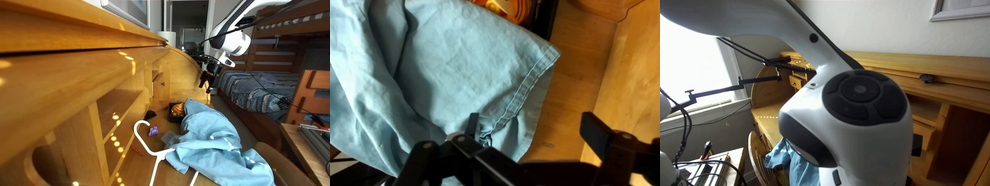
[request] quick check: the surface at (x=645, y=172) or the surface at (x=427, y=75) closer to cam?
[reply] The surface at (x=645, y=172) is the nearer one.
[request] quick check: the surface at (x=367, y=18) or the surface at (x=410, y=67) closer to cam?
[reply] The surface at (x=367, y=18) is the nearer one.
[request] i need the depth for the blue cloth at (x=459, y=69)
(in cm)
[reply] Around 22.8 cm.
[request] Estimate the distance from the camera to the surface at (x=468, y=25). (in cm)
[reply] 21.3 cm, roughly.
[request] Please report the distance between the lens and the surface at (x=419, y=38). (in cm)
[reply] That's 22.7 cm.
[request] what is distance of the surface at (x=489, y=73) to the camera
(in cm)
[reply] I'd say 22.4 cm.
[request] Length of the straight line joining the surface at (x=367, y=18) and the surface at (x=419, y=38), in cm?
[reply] That's roughly 5.5 cm.
